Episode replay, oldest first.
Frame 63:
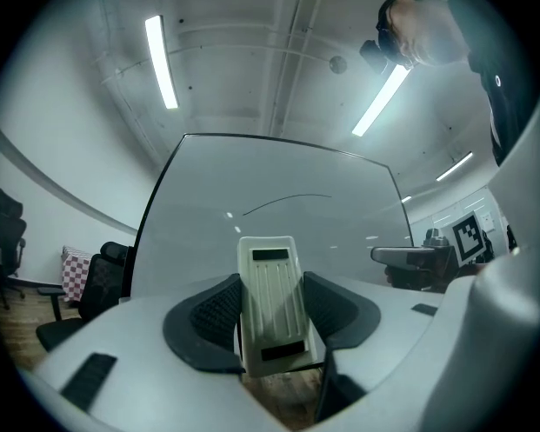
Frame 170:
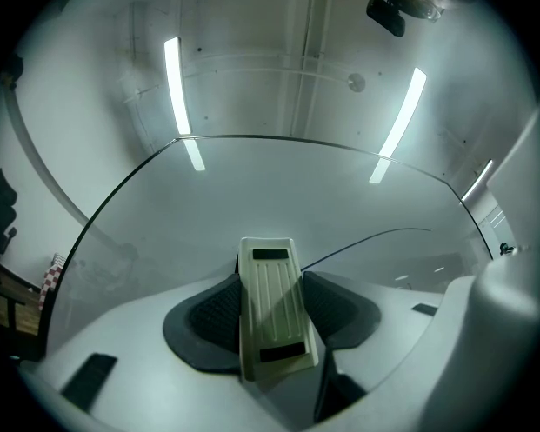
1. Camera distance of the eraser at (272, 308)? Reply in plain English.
Roughly 87 millimetres.
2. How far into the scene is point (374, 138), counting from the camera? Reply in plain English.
Close to 1822 millimetres.
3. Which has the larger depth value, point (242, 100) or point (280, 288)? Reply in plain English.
Point (242, 100) sits farther back.
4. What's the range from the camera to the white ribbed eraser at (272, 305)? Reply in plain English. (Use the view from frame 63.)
87 millimetres, roughly.
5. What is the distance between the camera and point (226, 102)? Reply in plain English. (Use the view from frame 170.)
1535 millimetres or so.
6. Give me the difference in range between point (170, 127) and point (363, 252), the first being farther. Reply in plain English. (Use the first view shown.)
The gap is 1479 millimetres.
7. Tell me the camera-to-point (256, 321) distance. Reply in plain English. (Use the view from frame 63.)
About 80 millimetres from the camera.
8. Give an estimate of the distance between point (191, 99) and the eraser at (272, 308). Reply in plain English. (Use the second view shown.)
The distance is about 2586 millimetres.
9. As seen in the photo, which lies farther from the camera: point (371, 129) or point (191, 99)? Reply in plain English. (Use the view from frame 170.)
Point (371, 129) is further.
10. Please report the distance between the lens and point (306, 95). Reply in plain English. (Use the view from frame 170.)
1379 millimetres.
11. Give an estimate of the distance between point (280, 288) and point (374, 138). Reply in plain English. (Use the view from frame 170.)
Around 2975 millimetres, point to point.
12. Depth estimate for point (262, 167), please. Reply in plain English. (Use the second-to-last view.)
519 millimetres from the camera.
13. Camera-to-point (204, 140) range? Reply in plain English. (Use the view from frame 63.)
548 millimetres, roughly.
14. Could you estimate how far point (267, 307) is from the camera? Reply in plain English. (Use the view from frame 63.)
86 millimetres or so.
